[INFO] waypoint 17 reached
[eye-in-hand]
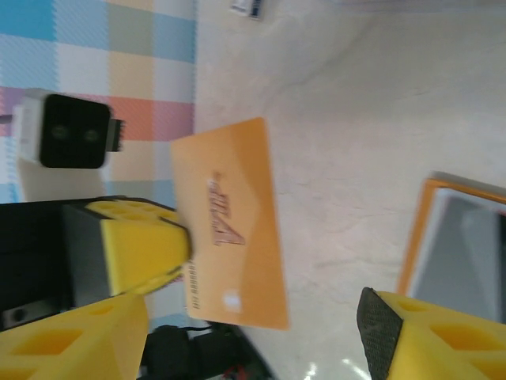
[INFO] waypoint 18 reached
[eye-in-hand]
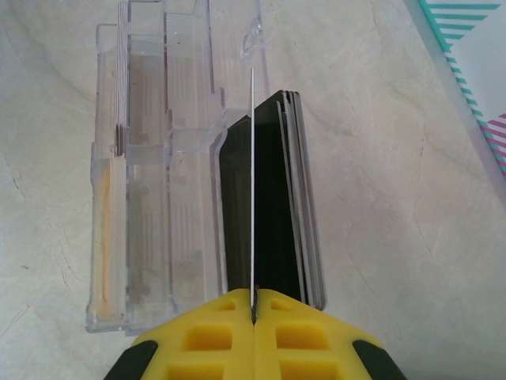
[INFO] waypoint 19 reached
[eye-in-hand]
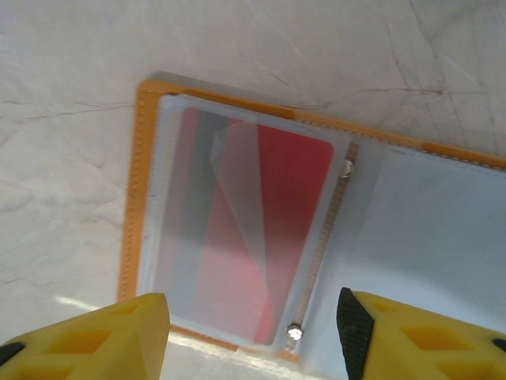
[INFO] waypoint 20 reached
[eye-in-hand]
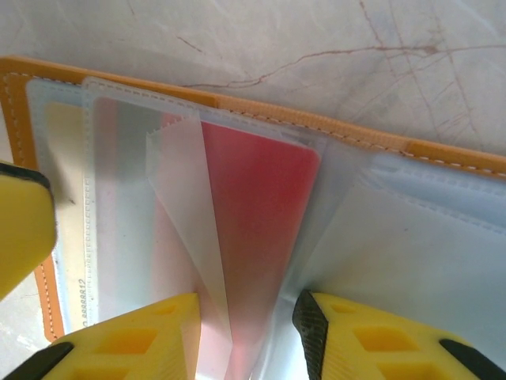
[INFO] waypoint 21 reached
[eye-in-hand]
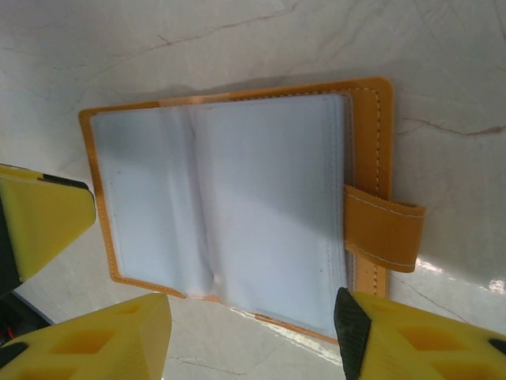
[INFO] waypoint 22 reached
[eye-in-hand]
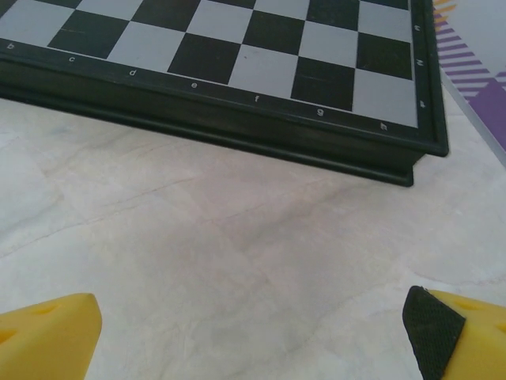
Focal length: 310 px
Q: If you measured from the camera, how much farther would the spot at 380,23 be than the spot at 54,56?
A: approximately 4.3 cm
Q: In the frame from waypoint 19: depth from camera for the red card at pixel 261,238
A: approximately 11.4 cm
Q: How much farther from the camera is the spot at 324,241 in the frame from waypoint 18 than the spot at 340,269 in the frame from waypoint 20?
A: 15.9 cm
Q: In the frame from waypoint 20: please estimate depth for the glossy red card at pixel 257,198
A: approximately 7.6 cm
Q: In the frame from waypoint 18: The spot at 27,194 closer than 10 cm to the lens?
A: no
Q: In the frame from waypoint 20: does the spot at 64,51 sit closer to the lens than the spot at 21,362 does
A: yes
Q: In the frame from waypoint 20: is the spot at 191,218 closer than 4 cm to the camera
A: no
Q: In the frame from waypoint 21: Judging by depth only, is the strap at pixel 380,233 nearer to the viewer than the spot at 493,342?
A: no
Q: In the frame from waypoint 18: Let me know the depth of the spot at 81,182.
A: approximately 21.4 cm
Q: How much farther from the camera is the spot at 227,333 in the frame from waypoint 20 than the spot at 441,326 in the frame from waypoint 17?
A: 2.3 cm
